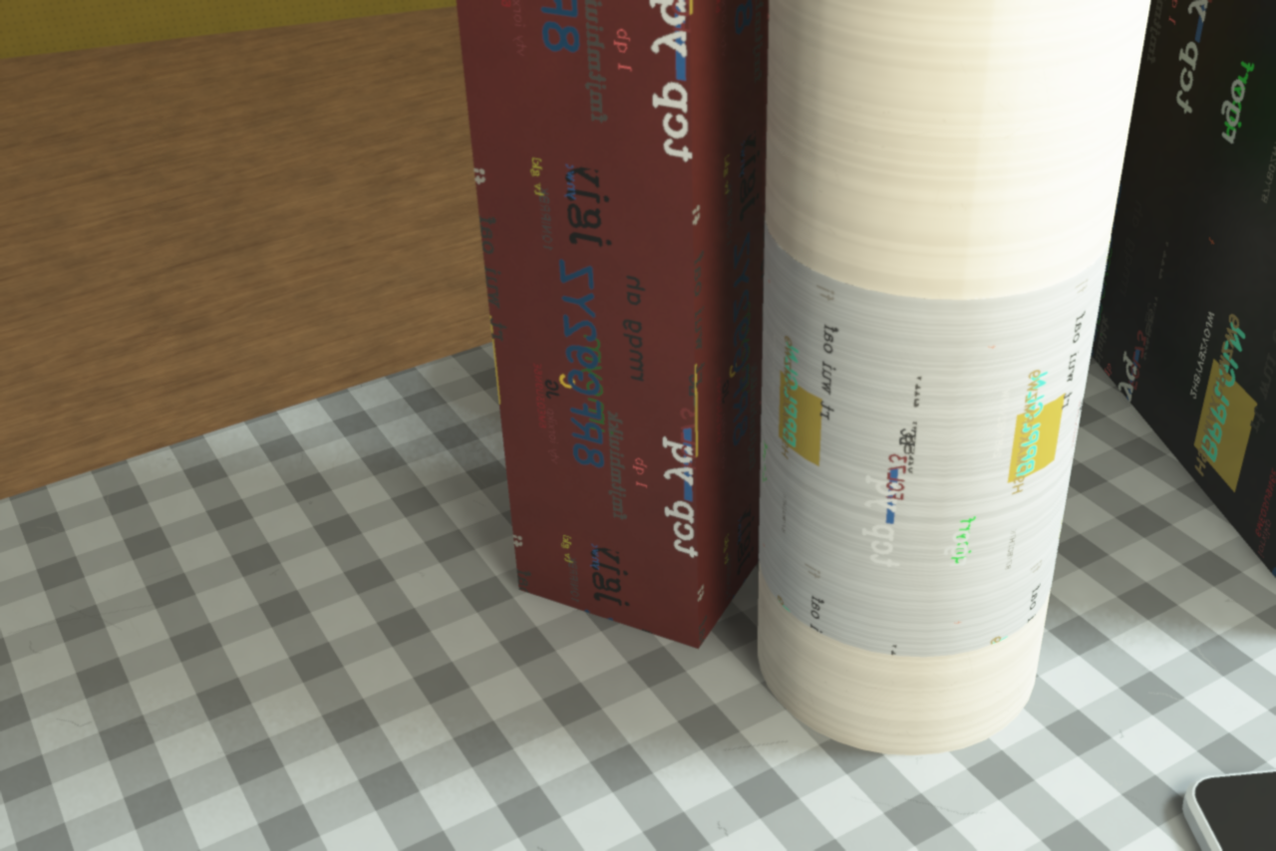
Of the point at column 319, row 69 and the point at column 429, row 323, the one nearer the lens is the point at column 429, row 323.
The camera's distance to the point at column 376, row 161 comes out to 2.39 meters.
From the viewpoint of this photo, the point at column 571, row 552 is 0.47 meters away.
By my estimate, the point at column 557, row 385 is 0.43 meters from the camera.
